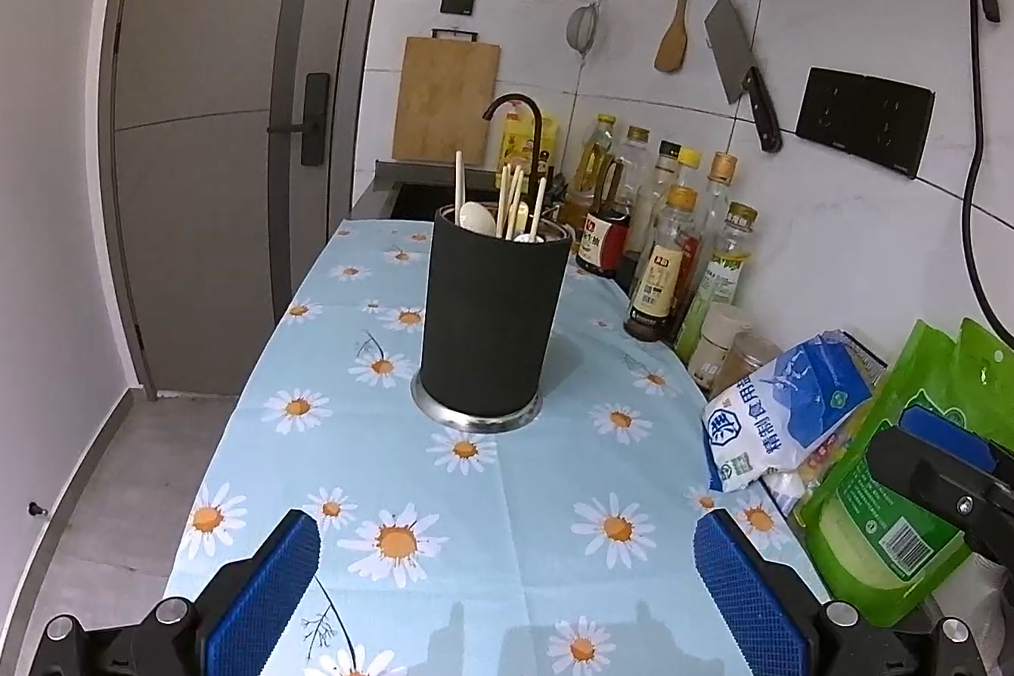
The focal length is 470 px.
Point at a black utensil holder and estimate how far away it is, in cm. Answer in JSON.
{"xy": [493, 290], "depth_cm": 32.5}
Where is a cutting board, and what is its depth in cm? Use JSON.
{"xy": [447, 86], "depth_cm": 106.7}
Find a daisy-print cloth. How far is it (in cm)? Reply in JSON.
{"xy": [510, 649], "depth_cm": 23.5}
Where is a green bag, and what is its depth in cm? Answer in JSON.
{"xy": [879, 550], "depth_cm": 25.2}
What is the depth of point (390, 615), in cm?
23.9
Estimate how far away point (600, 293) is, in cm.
68.6
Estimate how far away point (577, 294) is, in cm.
66.5
